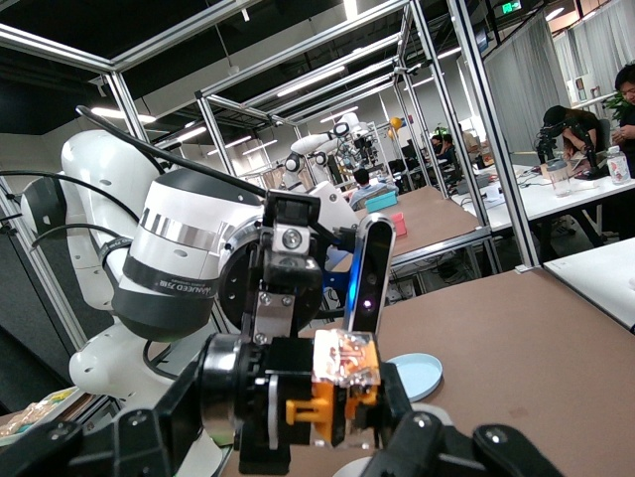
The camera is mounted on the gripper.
Q: Tell me which of the switch located at 343,383 and pixel 94,239 sits nearer to the lens.
A: switch located at 343,383
Q: Tell me which of pixel 349,285 and pixel 156,435 sits nearer to the lens.
A: pixel 156,435
Q: Tell me which of pixel 181,180 and pixel 97,209 sits nearer to the lens.
A: pixel 181,180
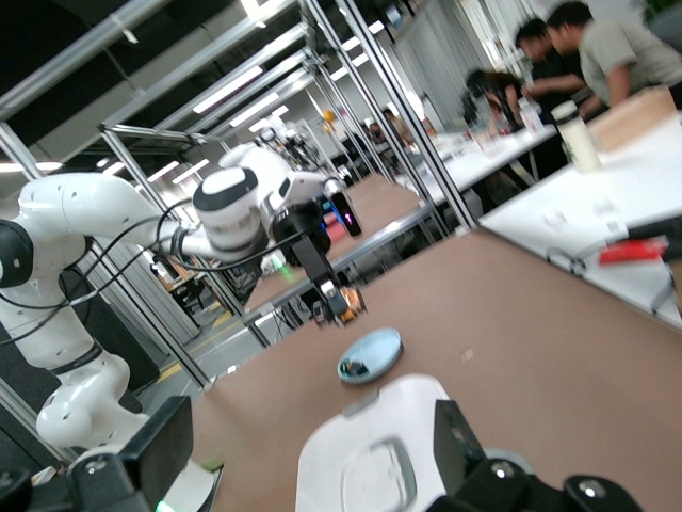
Q: Tell me which of the blue plate located at 373,354 and pixel 519,227 sits nearer to the lens.
A: blue plate located at 373,354
Q: Tell me which of pixel 632,232 and pixel 531,254 sits nearer to the lens.
A: pixel 632,232
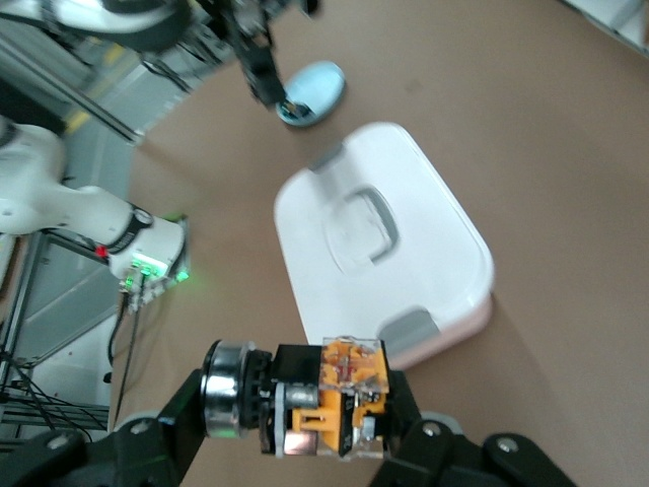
Q: Tell me which of the switch located at 345,392 and pixel 120,453 sits nearer to the lens.
A: pixel 120,453
Q: Tell me which of pixel 340,25 and pixel 494,229 sits nearer to the lens.
A: pixel 494,229
